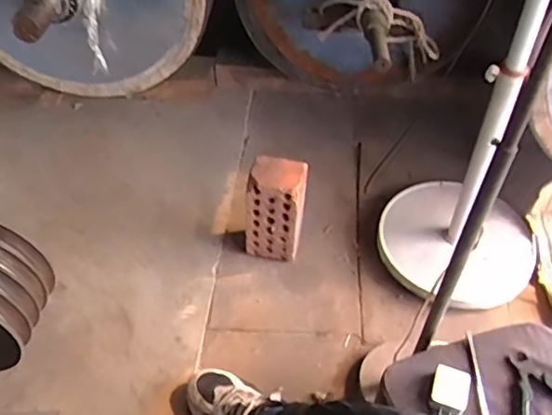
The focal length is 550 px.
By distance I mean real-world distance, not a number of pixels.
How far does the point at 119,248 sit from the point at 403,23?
743 mm

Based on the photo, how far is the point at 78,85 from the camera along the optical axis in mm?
1329

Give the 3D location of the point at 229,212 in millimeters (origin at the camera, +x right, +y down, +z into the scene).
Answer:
(-105, 11, 1233)

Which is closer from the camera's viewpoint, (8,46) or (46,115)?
(8,46)

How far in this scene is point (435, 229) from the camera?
1151mm

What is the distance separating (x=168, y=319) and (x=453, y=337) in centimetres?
55.7

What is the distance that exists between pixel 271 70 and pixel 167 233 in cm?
48.6

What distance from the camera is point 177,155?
1.396 m

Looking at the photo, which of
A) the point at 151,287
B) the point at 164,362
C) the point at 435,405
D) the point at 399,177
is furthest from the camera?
the point at 399,177

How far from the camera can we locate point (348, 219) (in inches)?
48.28

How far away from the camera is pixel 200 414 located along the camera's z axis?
917 mm

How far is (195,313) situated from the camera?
1067 mm

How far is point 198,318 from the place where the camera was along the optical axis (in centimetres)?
106.1

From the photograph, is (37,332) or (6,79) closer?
(37,332)

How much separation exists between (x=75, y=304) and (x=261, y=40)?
709 mm

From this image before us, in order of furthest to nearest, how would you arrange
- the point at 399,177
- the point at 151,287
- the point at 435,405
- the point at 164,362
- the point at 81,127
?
the point at 81,127, the point at 399,177, the point at 151,287, the point at 164,362, the point at 435,405

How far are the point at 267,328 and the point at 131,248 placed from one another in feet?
1.115

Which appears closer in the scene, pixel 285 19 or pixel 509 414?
pixel 509 414

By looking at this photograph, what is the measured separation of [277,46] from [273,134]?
0.847ft

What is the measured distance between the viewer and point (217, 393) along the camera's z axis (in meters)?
0.909

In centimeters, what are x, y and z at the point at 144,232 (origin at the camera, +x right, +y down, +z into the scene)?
(-28.6, 5.4, 119.8)

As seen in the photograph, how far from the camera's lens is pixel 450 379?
0.732 m

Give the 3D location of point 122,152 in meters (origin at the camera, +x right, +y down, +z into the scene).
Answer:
(-0.384, -0.138, 1.376)
